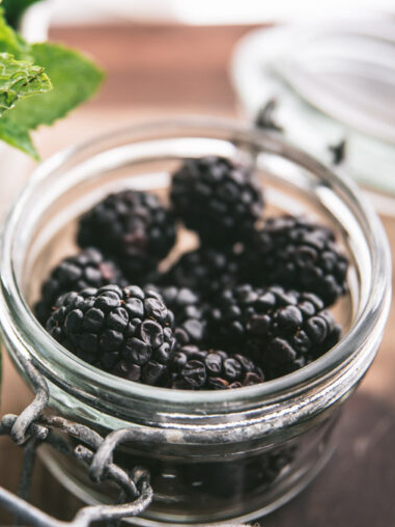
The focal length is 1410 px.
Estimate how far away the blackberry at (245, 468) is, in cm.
30.6
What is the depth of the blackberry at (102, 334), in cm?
29.1
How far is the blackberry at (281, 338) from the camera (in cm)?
30.2
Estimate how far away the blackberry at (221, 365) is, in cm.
29.6
